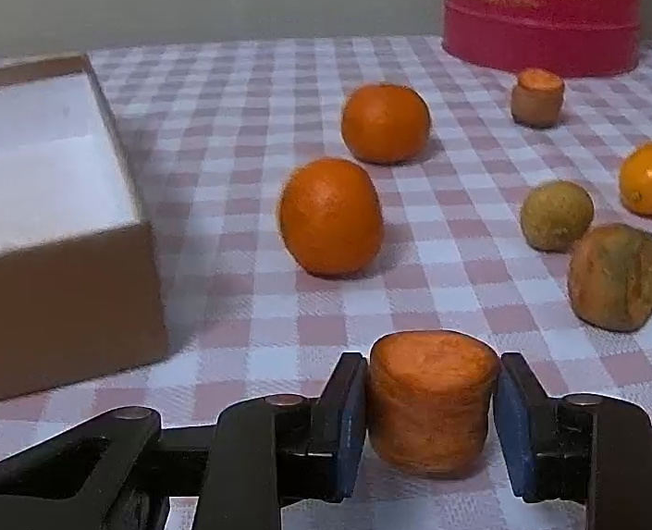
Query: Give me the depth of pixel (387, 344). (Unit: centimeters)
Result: Approx. 14.8 cm.
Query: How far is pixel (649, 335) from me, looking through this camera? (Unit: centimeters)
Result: Approx. 20.2 cm.
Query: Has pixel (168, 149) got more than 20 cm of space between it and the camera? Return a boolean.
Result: True
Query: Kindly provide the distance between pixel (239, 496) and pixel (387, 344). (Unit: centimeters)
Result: Approx. 7.2 cm.
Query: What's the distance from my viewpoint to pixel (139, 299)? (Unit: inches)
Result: Approx. 7.5 in.
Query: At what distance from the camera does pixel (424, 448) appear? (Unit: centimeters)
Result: Approx. 14.0 cm.
